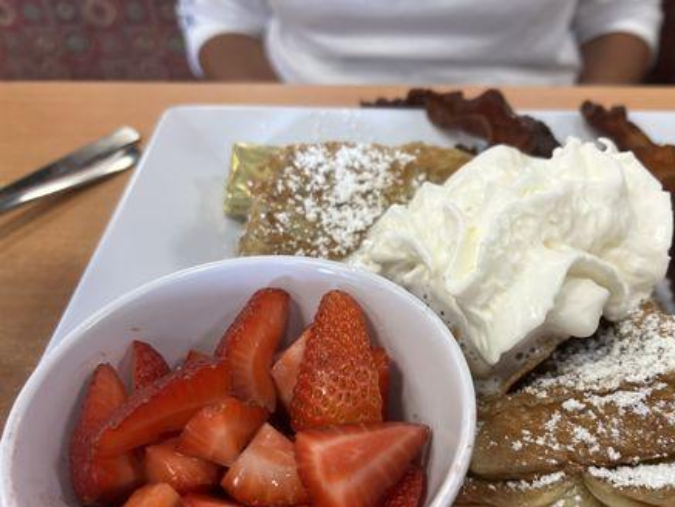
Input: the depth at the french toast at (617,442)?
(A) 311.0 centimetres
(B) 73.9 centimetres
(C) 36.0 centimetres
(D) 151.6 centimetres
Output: C
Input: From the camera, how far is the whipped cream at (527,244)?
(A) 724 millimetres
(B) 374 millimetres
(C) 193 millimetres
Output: B
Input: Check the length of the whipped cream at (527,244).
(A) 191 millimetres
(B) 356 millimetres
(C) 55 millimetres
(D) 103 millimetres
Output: D
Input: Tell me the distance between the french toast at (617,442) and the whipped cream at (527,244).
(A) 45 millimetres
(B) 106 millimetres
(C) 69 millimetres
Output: C
